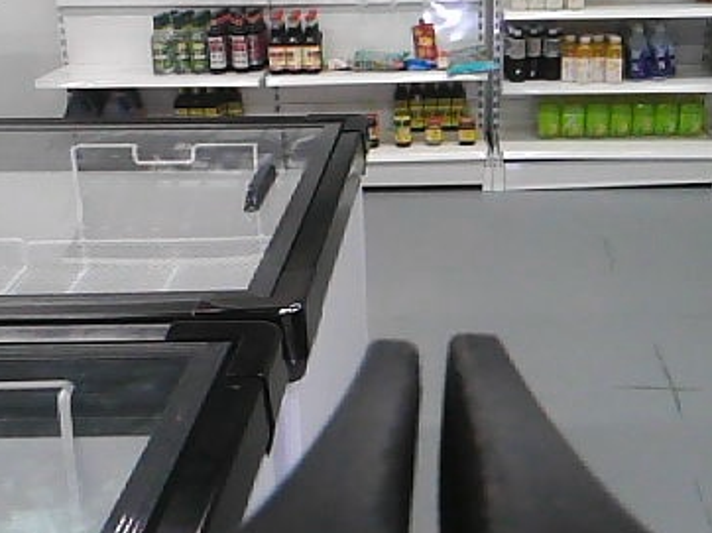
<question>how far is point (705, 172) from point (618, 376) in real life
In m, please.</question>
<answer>It comes to 1.64 m.</answer>
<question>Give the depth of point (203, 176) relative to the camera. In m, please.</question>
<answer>1.52 m from the camera.</answer>
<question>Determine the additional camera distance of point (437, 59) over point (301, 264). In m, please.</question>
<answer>2.89 m.</answer>
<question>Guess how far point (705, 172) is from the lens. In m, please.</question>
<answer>About 3.86 m from the camera.</answer>
